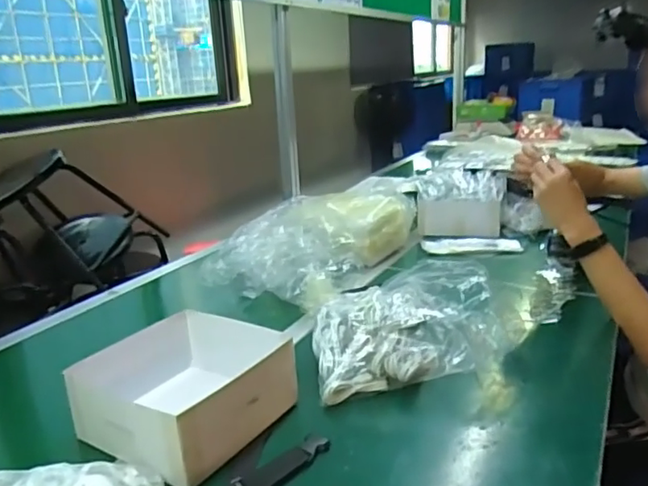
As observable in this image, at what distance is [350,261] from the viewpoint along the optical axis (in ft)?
3.677

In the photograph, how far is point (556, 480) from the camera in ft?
2.005

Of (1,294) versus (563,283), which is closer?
(563,283)

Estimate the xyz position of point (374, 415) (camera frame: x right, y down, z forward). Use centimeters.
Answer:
(6.9, 23.5, 77.0)

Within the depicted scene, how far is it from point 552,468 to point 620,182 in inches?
36.19

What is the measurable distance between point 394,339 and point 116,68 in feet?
7.083

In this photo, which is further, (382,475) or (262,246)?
(262,246)

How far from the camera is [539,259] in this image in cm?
128.9

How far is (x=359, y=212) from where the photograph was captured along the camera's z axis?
129.6cm

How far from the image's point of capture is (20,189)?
1634 mm

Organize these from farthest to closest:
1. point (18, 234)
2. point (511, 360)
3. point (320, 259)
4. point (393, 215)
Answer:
1. point (18, 234)
2. point (393, 215)
3. point (320, 259)
4. point (511, 360)

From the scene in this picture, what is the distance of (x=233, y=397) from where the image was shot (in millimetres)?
653

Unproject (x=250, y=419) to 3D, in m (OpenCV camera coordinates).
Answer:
(-0.088, 0.212, 0.674)

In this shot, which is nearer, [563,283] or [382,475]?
[382,475]

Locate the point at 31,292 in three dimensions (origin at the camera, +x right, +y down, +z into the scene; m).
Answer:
(-0.961, 0.163, 1.839)

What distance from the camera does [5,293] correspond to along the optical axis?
176.8 centimetres

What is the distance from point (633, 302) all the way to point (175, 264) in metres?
0.877

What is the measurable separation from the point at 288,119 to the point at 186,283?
834mm

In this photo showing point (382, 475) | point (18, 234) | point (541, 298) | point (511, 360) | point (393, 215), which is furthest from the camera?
point (18, 234)

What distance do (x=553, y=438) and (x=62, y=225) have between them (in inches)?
68.57

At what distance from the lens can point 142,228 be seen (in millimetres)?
2090

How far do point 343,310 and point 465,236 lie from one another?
0.679 metres

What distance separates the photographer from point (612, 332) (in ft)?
3.008
